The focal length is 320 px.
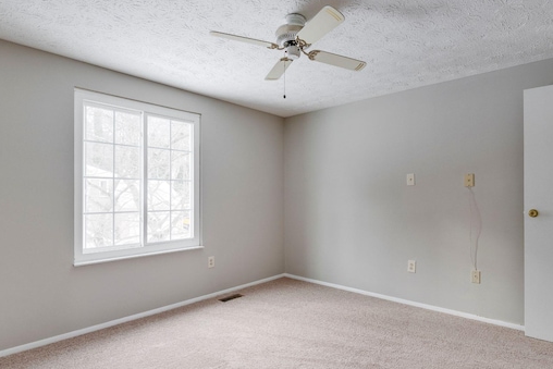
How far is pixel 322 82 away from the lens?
10.6 feet

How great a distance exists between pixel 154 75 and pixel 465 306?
12.1 feet

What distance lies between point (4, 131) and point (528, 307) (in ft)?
13.9

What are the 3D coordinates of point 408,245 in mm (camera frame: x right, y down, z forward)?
(1428, 656, 3362)

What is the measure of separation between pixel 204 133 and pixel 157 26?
158cm

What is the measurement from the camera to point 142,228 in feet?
10.8

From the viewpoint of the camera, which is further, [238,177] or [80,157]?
[238,177]

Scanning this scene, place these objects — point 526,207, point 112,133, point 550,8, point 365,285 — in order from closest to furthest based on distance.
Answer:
point 550,8 < point 526,207 < point 112,133 < point 365,285

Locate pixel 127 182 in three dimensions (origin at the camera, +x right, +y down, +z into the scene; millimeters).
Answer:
(-1406, -17, 3236)

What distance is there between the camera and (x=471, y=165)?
2.95 m

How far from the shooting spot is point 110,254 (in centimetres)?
307

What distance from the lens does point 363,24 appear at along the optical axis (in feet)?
7.01

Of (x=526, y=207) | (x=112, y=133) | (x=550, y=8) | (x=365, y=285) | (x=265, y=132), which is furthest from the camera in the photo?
(x=265, y=132)

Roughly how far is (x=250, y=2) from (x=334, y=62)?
24.6 inches

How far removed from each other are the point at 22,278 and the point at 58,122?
123cm

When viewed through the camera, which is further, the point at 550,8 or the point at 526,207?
the point at 526,207

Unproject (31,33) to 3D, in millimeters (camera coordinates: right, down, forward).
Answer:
(-1686, -1045, 2424)

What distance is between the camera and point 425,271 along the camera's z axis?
10.6 feet

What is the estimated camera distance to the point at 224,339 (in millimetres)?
2645

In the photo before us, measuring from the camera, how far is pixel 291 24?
2017 millimetres

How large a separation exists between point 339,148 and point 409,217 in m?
1.22

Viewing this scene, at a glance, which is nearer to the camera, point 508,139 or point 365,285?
point 508,139

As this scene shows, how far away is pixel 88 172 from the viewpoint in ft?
9.79
